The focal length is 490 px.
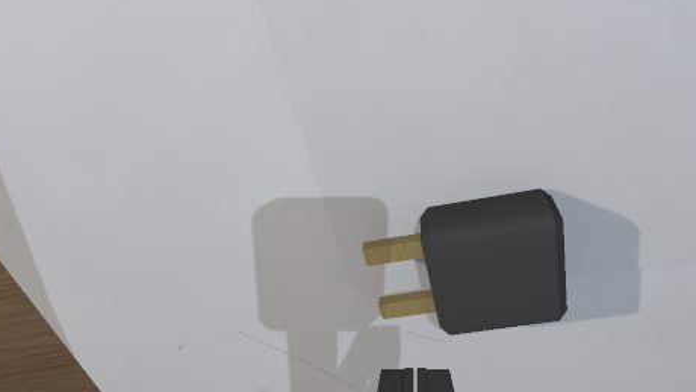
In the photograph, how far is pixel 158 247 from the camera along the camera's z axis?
0.170 meters

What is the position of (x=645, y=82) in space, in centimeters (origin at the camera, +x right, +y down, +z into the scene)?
(7.9, -3.0, 12.4)

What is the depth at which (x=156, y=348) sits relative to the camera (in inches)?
7.66

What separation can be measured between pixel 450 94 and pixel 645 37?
51 millimetres

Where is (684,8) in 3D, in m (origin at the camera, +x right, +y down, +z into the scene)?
(0.083, -0.046, 0.115)

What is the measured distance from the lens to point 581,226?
14.7cm

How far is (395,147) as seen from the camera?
0.465ft

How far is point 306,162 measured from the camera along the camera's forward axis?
0.149 m

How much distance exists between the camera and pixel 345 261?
16.3 centimetres

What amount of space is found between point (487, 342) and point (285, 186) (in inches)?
3.69

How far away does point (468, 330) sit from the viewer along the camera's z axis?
0.147m

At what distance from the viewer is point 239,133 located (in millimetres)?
147

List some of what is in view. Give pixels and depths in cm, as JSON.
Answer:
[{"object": "charger", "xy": [483, 264], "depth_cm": 13.4}]

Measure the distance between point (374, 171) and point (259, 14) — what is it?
2.05 inches
